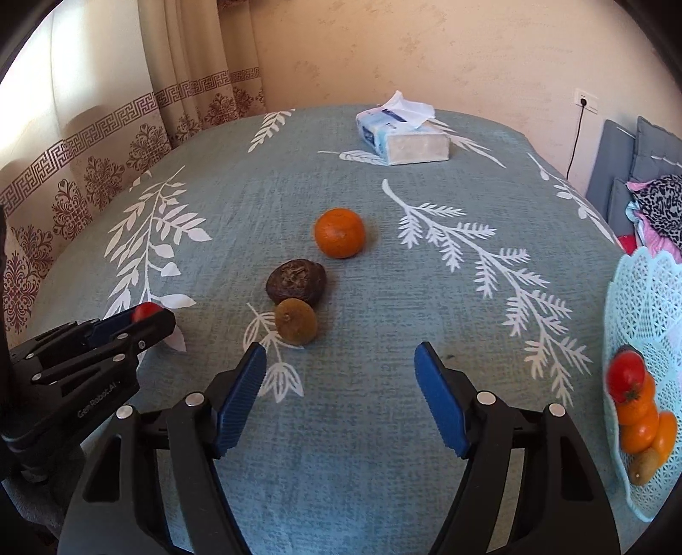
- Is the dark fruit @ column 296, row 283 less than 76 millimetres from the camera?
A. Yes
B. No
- B
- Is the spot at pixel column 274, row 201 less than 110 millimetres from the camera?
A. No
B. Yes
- A
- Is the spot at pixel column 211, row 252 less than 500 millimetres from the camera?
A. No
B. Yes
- B
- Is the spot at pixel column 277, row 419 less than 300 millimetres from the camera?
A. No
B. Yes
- B
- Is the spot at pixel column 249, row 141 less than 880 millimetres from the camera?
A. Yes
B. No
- A
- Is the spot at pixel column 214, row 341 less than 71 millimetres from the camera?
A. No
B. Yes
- A
